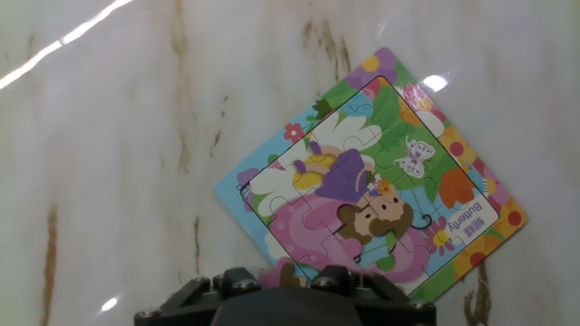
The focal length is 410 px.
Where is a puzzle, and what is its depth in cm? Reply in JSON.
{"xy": [367, 198], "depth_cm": 26.6}
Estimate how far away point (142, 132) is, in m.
0.271
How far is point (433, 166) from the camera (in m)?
0.267
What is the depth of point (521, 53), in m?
0.276
